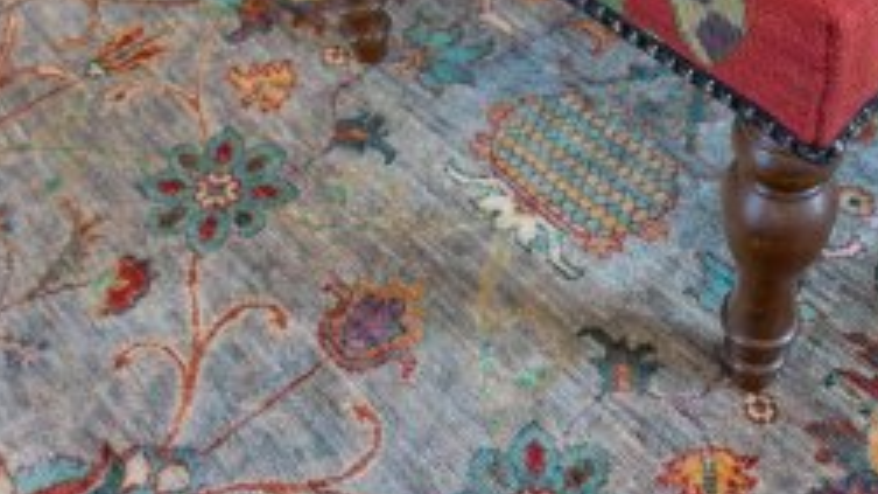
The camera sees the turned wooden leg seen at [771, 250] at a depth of 1.24 m.
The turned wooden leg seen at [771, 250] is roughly 0.06 m across.
